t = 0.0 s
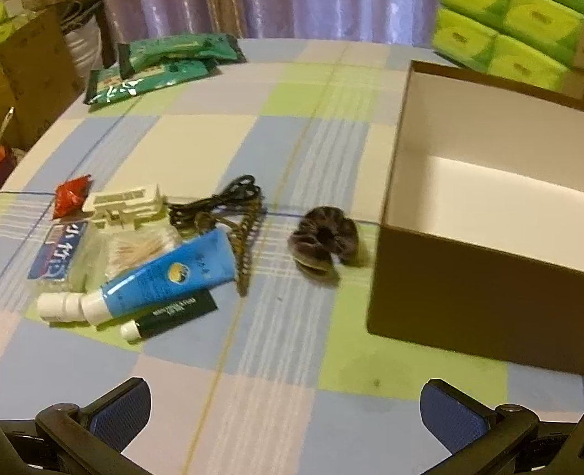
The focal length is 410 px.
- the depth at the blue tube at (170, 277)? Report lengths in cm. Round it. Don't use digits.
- Thirty-four centimetres
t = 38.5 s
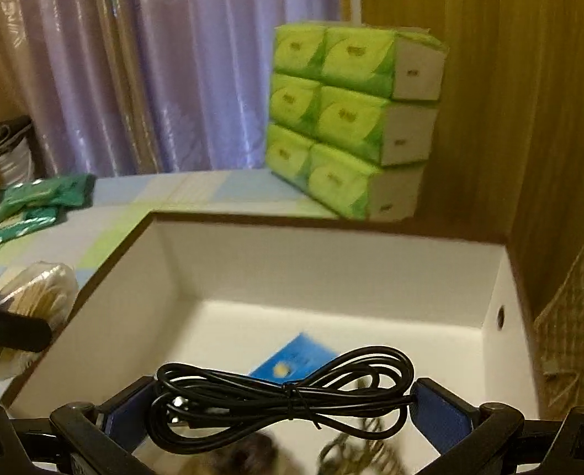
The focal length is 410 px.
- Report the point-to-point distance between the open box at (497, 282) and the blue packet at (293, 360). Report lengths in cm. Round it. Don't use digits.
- Twenty centimetres
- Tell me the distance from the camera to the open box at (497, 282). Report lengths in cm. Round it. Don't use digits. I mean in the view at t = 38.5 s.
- Thirty-three centimetres
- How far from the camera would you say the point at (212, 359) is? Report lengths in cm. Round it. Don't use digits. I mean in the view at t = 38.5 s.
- Thirty-eight centimetres
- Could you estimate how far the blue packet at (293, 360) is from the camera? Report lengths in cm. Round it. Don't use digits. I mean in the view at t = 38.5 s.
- Thirty-six centimetres
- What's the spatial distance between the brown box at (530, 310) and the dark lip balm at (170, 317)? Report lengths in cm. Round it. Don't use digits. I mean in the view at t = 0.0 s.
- Twenty-seven centimetres
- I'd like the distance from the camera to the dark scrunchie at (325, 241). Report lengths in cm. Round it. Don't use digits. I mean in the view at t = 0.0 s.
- Thirty-five centimetres
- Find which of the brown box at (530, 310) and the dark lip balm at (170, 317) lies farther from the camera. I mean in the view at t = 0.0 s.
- The dark lip balm
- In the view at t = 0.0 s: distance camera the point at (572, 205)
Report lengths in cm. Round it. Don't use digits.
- Thirty-nine centimetres
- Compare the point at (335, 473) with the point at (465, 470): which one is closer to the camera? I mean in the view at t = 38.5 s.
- The point at (465, 470)
